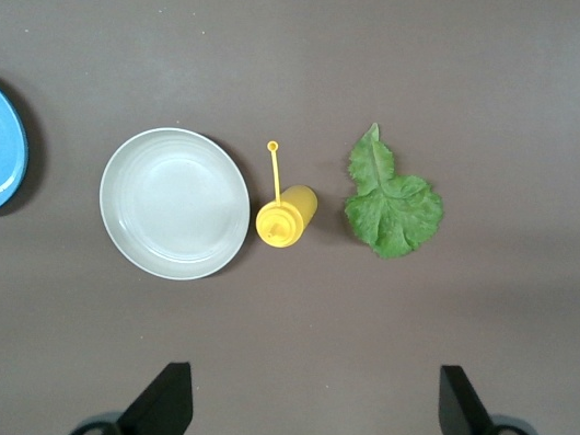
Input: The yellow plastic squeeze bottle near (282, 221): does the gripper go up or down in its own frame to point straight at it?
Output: Up
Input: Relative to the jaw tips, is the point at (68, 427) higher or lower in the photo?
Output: Lower
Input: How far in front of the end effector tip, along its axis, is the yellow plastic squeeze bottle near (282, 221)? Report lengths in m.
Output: 0.251 m
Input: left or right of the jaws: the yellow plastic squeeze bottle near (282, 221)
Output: Left
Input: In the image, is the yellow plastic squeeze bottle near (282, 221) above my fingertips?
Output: Yes
